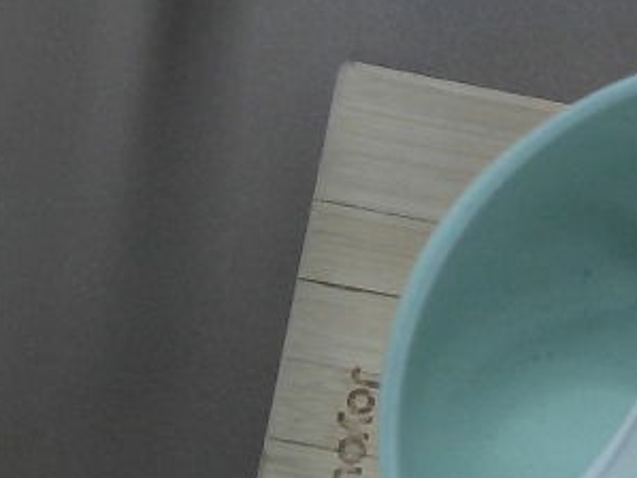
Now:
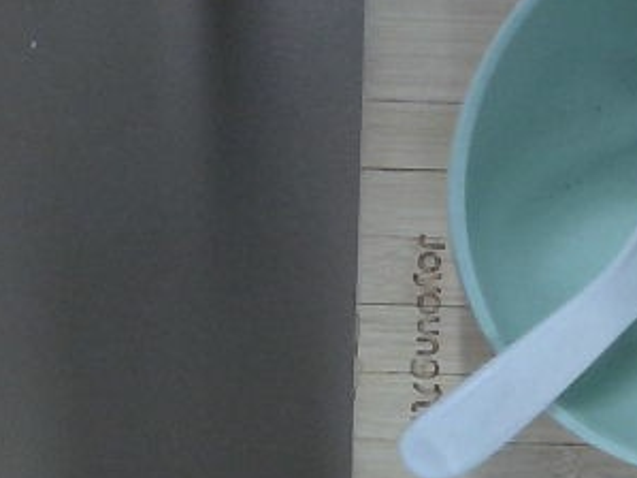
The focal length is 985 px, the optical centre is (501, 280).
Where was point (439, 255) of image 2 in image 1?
[374, 395]
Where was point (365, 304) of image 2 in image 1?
[276, 439]
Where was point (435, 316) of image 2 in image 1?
[357, 467]
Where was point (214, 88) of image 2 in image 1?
[143, 155]
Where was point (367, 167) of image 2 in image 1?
[305, 278]
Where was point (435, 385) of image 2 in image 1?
out of view
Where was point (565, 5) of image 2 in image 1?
[565, 157]
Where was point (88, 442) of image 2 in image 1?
out of view
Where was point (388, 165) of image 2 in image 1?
[330, 279]
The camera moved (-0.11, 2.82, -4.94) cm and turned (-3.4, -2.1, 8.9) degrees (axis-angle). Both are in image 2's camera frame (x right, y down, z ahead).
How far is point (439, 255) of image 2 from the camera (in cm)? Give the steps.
In image 1: (374, 395)
Lens distortion: small
With the camera's turn undone = (374, 395) rotated by (3.4, 2.1, -8.9) degrees = (426, 351)
Disparity in y = 351 - 255 = 96 px
Pixels from centre = 351 - 280 = 71 px
Depth = (focal length × move down - pixels from centre × move ahead) / disparity = (985 × 2.82 - 71 × (-4.94)) / 96 = (2777.7 - (-350.74)) / 96 = 3128.44 / 96 = 32.6 cm
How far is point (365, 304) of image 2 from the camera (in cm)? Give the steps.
In image 1: (276, 439)
Lens distortion: small
With the camera's turn undone = (276, 439) rotated by (3.4, 2.1, -8.9) degrees = (338, 408)
Disparity in y = 408 - 304 = 104 px
Pixels from centre = 408 - 280 = 128 px
Depth = (focal length × move down - pixels from centre × move ahead) / disparity = (985 × 2.82 - 128 × (-4.94)) / 104 = (2777.7 - (-632.32)) / 104 = 3410.02 / 104 = 32.8 cm
